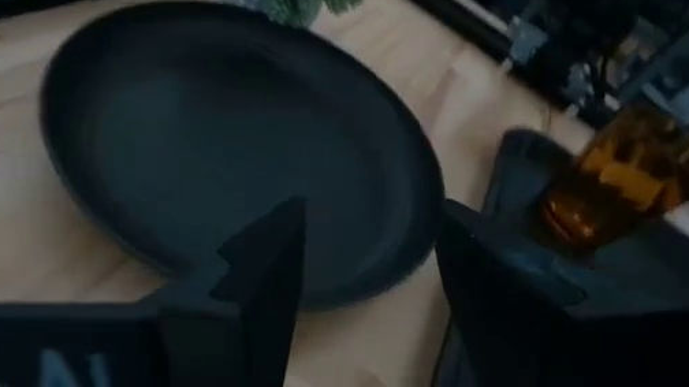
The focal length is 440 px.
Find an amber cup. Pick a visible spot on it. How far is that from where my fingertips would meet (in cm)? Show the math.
Where the fingertips would meet: at (376, 223), depth: about 11.0 cm
Amber cup: at (647, 167), depth: about 32.6 cm
Forward = object depth - fingertip depth = 32.6 - 11.0 = 21.6 cm
Right of the fingertips: about 22.1 cm
Down from the fingertips: about -0.3 cm
Distance = sqrt(forward^2 + right^2 + down^2) = sqrt(21.6^2 + 22.1^2 + (-0.3)^2) = 30.9 cm
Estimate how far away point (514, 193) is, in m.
0.400
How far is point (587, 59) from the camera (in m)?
0.591
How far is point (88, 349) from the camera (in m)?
0.034
